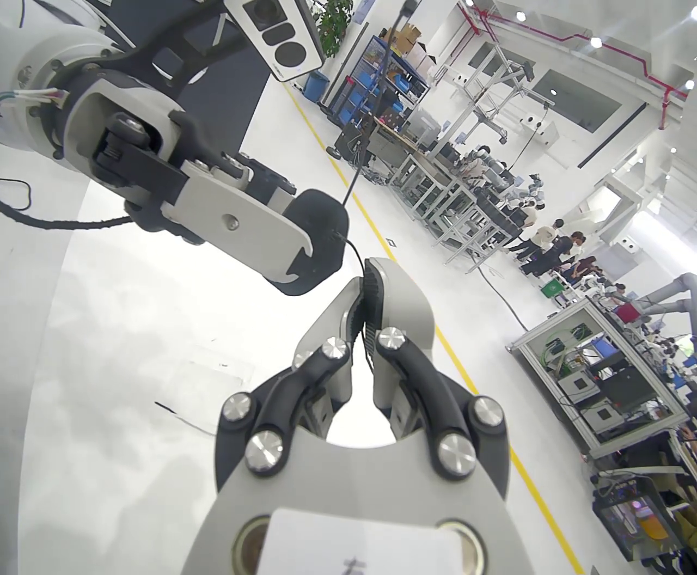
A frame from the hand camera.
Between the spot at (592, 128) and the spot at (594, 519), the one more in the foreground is the spot at (594, 519).
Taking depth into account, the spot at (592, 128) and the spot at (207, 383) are 24 feet apart.
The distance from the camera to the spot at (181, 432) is 1 foot.
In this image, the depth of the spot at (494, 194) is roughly 13 feet.
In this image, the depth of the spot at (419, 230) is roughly 14 feet.
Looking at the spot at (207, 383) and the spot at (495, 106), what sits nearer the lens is the spot at (207, 383).
